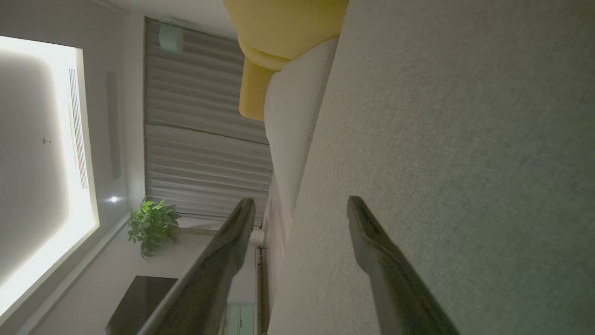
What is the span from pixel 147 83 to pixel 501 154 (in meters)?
4.233

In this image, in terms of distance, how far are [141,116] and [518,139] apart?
167.84 inches

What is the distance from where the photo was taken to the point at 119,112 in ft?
10.936

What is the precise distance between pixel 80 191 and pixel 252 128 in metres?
2.520

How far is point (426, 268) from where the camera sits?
5.59 inches

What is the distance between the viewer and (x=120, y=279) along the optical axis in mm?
2777

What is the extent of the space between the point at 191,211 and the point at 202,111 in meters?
1.807

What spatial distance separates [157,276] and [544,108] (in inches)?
142.78

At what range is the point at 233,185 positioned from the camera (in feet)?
13.548

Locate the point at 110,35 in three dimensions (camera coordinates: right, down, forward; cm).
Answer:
(-240.7, -193.8, 282.3)

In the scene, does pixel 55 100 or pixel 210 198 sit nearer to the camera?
pixel 55 100

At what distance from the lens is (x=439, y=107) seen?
5.76 inches

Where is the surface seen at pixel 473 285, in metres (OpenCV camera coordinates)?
(0.091, 0.052, 0.115)

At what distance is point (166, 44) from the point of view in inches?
105.62

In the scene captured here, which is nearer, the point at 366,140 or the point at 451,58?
the point at 451,58

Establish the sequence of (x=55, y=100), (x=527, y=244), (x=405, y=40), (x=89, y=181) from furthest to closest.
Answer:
(x=89, y=181)
(x=55, y=100)
(x=405, y=40)
(x=527, y=244)

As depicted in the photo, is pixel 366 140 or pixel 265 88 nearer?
pixel 366 140

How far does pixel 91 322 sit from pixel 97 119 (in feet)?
7.897

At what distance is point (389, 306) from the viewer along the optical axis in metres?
0.065

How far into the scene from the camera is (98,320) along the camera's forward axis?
2.293 meters

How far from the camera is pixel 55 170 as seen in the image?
2534mm

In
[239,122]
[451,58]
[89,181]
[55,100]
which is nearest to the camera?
[451,58]

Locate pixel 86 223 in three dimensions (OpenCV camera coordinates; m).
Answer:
(-2.880, 0.505, 3.032)
